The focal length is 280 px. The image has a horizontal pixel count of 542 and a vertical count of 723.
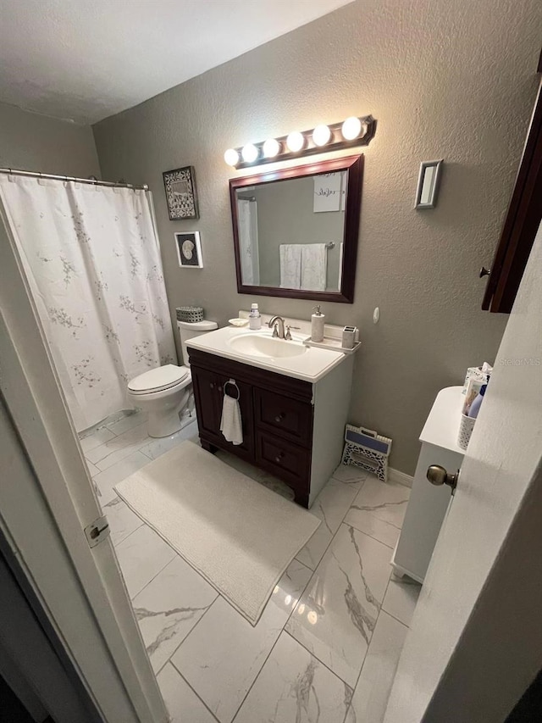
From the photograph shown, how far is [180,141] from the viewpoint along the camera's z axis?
187cm

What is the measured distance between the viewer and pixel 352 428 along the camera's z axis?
1798mm

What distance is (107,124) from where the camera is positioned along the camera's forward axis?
7.11 ft

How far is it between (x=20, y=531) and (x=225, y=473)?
58.4 inches

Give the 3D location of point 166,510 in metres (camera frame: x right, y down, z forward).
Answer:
(-0.58, 0.83, 1.57)

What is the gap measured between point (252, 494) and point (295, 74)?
2215 millimetres

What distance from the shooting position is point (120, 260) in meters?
2.19

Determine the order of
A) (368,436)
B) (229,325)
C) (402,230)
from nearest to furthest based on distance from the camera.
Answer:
(402,230) < (368,436) < (229,325)

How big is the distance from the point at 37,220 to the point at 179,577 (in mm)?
2185

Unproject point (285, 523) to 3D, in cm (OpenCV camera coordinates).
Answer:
(8, 85, 149)

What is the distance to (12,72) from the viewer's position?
5.15 feet

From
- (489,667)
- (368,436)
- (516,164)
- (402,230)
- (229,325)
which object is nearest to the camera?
(489,667)

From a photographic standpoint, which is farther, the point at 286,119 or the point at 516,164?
the point at 286,119

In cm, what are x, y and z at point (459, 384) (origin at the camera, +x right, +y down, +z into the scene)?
(94, 11, 141)

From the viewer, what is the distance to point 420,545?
3.73ft

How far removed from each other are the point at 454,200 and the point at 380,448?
133 centimetres

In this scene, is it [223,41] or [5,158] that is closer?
[223,41]

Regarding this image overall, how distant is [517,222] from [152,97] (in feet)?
7.53

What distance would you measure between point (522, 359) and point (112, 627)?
2.89 feet

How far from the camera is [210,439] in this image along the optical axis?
1.91m

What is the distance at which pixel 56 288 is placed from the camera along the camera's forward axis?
6.27 ft

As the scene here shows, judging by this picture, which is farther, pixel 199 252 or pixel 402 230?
pixel 199 252

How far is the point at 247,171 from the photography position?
5.51 ft
